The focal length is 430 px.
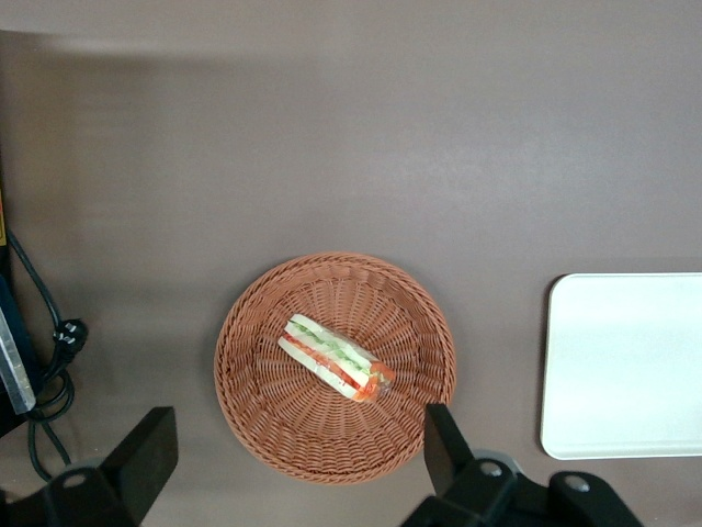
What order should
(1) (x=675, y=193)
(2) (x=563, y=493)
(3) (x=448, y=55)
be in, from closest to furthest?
(2) (x=563, y=493) < (3) (x=448, y=55) < (1) (x=675, y=193)

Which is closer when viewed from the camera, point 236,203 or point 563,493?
point 563,493

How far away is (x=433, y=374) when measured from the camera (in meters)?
0.544

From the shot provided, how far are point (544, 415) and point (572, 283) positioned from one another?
0.188 m

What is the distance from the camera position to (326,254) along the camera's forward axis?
19.69 inches

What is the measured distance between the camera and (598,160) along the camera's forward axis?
555 mm

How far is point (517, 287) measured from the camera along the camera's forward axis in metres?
0.571

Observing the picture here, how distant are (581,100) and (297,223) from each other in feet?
1.308

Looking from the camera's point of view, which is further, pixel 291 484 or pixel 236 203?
pixel 291 484

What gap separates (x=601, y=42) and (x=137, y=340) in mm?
710

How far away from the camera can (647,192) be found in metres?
0.564

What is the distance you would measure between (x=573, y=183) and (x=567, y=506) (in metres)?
0.551

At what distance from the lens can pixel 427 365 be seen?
0.552 meters

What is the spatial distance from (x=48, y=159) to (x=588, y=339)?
0.739m

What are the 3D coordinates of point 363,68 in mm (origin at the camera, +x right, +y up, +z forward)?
(12, 249, 527)

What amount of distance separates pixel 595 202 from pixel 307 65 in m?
0.413

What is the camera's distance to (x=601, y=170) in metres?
0.557

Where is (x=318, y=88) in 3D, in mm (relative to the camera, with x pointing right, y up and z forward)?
(-44, 224, 527)

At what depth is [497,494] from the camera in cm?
9.5

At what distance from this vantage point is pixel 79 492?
99mm

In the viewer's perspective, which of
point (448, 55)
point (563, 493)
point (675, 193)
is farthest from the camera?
point (675, 193)

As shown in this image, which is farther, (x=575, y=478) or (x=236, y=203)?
(x=236, y=203)

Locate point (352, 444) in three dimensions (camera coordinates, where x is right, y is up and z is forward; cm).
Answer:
(-0.2, -23.2, 56.2)
